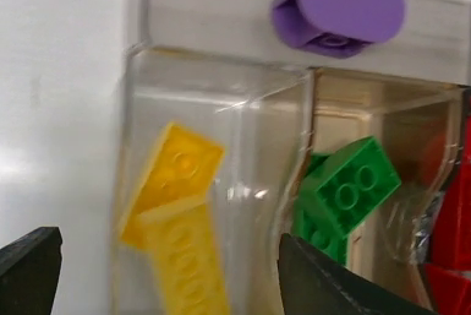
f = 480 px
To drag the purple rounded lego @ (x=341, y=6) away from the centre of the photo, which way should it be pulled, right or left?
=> right
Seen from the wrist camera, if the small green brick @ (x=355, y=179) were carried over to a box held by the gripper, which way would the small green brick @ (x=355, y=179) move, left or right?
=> left
